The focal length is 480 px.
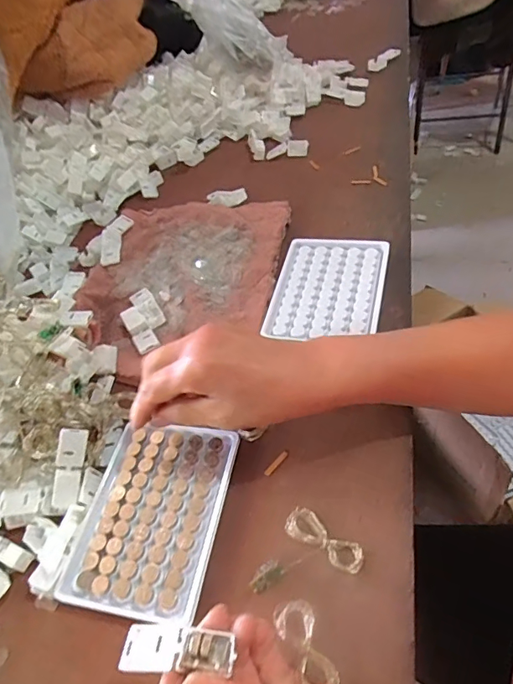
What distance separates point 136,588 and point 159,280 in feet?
0.947

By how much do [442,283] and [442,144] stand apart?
0.601 m

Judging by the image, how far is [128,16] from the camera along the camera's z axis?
648 mm

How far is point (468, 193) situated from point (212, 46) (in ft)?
4.117

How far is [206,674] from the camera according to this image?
0.712ft

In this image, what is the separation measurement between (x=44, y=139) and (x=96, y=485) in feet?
1.648

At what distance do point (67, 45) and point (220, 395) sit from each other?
0.568m

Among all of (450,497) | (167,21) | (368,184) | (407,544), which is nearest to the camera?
(407,544)

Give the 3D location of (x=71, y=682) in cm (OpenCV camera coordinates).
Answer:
(-11.0, 20.3, 28.4)

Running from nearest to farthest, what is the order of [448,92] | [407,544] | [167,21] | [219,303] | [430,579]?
[407,544] → [219,303] → [430,579] → [167,21] → [448,92]

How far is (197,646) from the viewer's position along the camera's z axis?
0.738ft

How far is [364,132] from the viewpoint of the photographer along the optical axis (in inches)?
23.84

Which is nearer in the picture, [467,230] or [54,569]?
[54,569]

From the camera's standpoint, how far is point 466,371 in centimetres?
30.6

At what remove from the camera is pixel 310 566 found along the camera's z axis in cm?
29.4

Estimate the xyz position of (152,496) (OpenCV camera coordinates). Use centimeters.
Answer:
(-7.3, 10.8, 33.2)

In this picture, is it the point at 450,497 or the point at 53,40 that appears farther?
the point at 450,497

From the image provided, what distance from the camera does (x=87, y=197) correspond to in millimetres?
626

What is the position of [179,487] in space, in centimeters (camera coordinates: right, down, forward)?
(-5.4, 10.2, 33.3)

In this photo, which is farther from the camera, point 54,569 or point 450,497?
point 450,497

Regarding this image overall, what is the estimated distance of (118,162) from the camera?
642 mm

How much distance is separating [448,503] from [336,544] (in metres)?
0.776

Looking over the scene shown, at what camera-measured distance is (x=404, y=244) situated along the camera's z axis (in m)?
0.476
